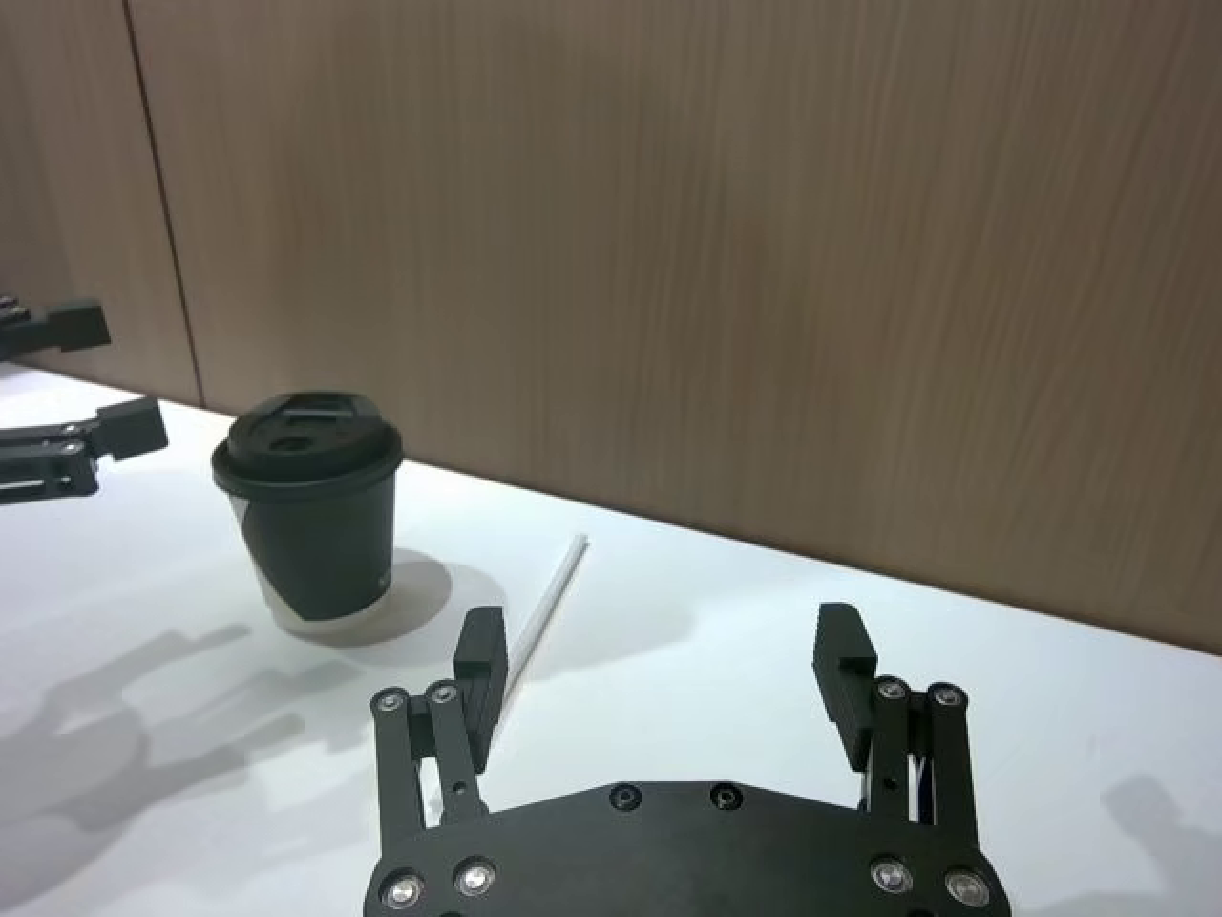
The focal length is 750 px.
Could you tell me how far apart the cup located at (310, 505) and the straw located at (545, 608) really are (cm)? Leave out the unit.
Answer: 13.9
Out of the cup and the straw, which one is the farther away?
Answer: straw
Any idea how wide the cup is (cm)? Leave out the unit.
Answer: 7.8
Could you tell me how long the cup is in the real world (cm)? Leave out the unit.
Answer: 11.8
